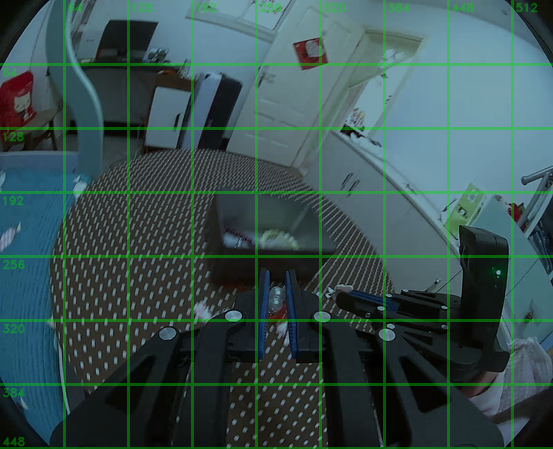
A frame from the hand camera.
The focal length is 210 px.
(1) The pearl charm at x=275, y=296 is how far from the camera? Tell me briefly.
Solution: About 11.9 centimetres from the camera.
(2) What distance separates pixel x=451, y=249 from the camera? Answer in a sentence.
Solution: It's roughly 66.7 centimetres from the lens.
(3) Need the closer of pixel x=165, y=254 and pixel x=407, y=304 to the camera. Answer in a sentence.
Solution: It's pixel x=407, y=304.
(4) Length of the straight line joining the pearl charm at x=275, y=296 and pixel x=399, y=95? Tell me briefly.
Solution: approx 191.3 centimetres
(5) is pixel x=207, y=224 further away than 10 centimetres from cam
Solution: yep
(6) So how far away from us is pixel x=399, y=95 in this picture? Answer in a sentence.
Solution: It's about 131.2 centimetres away.
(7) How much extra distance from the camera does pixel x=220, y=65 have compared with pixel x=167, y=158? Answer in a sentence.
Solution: Pixel x=220, y=65 is 119.2 centimetres farther back.
